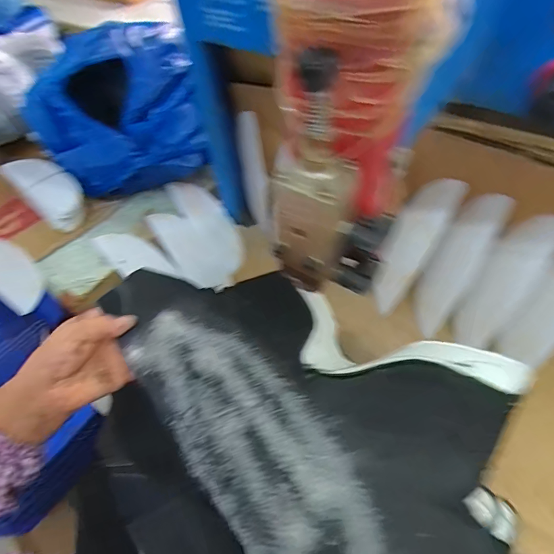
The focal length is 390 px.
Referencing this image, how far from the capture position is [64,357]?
339mm

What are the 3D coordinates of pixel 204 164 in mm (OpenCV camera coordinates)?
(-126, -194, 669)

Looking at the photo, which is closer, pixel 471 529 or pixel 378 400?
pixel 471 529

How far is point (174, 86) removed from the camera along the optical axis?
638 mm

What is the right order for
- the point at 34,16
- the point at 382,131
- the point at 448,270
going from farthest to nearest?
the point at 34,16, the point at 448,270, the point at 382,131

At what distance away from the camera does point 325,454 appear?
0.840ft

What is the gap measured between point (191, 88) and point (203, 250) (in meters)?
0.27

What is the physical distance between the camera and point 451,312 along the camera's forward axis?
0.52 metres

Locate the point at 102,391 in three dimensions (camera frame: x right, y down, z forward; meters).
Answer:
(-0.164, 0.108, 0.366)

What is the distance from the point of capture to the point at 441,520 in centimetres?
21.2

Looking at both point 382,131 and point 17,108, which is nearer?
point 382,131

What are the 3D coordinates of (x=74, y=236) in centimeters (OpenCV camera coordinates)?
(-34.7, -6.9, 66.4)

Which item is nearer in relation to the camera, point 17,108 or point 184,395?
point 184,395

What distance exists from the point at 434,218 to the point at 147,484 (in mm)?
447

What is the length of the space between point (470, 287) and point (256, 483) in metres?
0.38

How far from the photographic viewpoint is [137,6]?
46.50 inches

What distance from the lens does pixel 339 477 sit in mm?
242

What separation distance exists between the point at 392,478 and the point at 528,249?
35.0 centimetres

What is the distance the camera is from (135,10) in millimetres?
1209

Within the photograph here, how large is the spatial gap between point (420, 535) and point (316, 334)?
18.9cm

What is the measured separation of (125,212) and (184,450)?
0.52 metres

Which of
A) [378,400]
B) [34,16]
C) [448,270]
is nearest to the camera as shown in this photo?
[378,400]

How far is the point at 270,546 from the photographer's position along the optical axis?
222 mm
